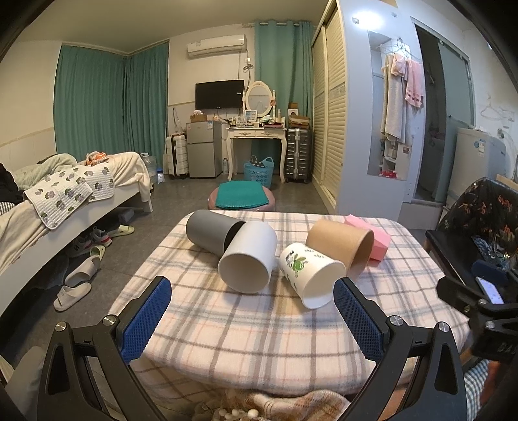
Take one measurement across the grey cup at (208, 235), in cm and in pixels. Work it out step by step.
True span: about 6.6 cm
Edge pixels: (202, 247), (220, 214)
Apparent span = sqrt((220 - 202)^2 + (247 - 214)^2) = 38 px
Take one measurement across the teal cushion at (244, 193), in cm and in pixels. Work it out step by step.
True span: about 18.4 cm
Edge pixels: (217, 195), (265, 193)
Apparent span = sqrt((265 - 217)^2 + (195 - 193)^2) = 48 px
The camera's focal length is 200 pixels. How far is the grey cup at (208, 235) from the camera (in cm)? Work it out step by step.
Depth = focal length * true span / apparent span = 200 * 6.6 / 38 = 34.7 cm
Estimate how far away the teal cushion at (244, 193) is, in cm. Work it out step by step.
Depth = focal length * true span / apparent span = 200 * 18.4 / 48 = 76.7 cm
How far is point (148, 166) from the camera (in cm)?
251.0
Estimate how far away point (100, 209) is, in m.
1.067
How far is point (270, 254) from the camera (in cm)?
26.9
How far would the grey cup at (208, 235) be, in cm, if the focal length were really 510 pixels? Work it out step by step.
Depth = focal length * true span / apparent span = 510 * 6.6 / 38 = 88.6 cm
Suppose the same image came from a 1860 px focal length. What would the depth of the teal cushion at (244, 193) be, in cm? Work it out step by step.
Depth = focal length * true span / apparent span = 1860 * 18.4 / 48 = 713.0 cm
